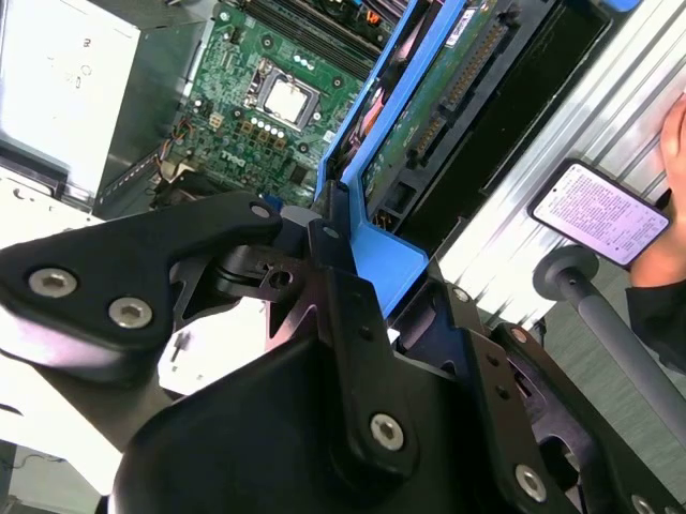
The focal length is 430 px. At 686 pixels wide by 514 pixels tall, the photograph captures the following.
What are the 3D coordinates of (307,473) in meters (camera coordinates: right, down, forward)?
(-0.005, 0.032, 0.061)

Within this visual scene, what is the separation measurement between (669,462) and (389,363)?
9.058 ft

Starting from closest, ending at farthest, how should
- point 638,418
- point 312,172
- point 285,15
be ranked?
point 285,15 < point 312,172 < point 638,418

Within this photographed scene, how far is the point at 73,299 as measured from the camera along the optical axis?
0.065 metres

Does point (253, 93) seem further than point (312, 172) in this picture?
No

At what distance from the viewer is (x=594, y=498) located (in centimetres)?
8.2

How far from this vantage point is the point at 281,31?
15.12 inches

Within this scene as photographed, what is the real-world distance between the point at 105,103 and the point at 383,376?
0.300 m

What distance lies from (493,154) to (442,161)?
0.015 metres

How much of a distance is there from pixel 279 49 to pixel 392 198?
12.76 inches

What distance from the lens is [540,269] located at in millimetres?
537

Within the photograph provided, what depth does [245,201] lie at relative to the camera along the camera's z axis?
0.110 m

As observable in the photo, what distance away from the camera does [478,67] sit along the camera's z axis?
118 mm

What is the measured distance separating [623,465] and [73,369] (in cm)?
10.5

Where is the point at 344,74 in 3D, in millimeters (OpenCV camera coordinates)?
(2, -174, 407)

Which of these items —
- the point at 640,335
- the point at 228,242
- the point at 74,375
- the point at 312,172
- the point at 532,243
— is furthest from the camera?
the point at 640,335

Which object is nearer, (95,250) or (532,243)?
(95,250)

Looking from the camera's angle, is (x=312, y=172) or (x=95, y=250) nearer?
(x=95, y=250)

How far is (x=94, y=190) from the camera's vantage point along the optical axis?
32.1cm

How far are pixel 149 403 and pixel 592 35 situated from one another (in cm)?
13.3

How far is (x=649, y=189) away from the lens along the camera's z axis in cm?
48.6

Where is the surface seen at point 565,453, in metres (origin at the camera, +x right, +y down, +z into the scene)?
(0.052, 0.047, 0.098)

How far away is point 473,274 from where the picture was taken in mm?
546
